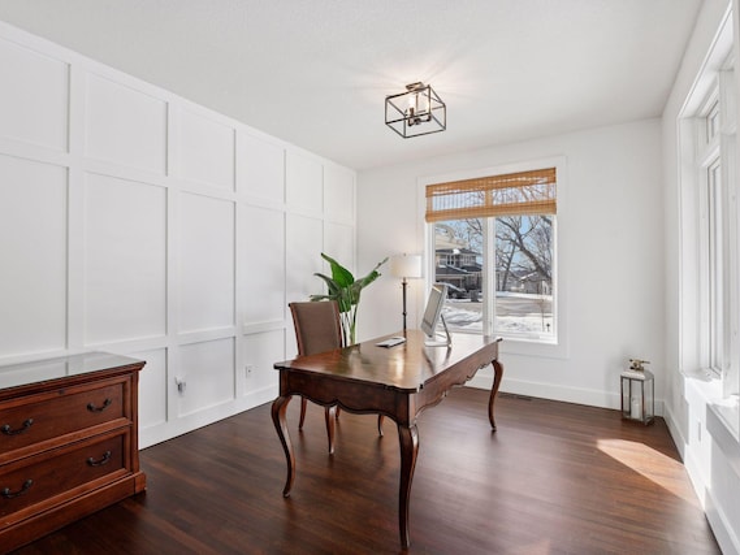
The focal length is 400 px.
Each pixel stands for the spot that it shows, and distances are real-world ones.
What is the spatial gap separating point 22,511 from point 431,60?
3.26 meters

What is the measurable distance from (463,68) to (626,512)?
2742 mm

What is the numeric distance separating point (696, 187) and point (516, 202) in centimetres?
161

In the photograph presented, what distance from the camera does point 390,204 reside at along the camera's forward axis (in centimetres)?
500

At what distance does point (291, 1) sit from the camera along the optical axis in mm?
2027

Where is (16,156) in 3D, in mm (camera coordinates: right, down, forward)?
(-1993, -681, 2164)

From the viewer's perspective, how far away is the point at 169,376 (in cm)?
297

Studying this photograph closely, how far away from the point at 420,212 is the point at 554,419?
2.57 metres

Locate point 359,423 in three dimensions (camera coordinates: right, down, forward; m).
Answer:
(-0.09, 1.22, 3.34)

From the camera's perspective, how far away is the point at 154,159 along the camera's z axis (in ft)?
9.48

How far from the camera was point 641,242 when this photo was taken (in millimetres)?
3696

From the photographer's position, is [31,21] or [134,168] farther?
[134,168]

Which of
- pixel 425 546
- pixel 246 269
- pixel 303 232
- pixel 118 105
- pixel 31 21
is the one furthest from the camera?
pixel 303 232

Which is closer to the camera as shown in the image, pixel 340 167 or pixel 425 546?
pixel 425 546

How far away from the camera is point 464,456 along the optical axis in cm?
270

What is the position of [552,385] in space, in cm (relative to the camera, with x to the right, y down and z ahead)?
(180, 107, 405)

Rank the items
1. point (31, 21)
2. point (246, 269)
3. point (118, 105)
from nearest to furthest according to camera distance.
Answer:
point (31, 21) → point (118, 105) → point (246, 269)

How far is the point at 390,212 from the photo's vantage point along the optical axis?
4.99 metres

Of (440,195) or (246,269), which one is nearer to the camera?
(246,269)

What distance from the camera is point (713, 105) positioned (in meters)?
2.50

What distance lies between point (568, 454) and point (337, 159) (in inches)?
145

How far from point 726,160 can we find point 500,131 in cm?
197

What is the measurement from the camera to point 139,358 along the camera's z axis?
2799mm
